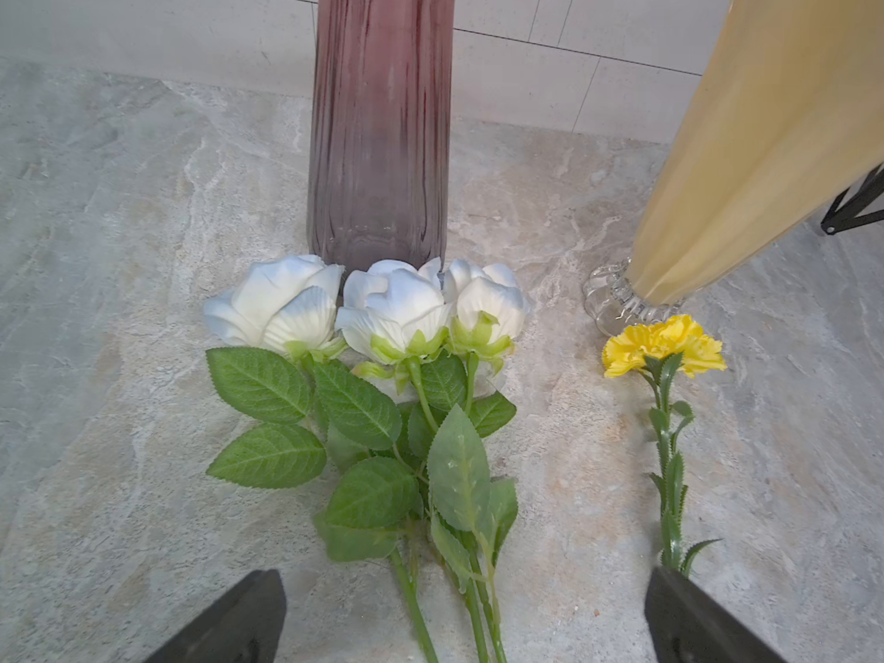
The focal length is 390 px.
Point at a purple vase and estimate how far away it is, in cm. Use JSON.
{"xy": [383, 64], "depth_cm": 18.9}
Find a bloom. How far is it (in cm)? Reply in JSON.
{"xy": [667, 337], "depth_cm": 26.0}
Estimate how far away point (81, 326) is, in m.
0.242
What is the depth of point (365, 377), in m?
0.235
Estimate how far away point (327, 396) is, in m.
0.215
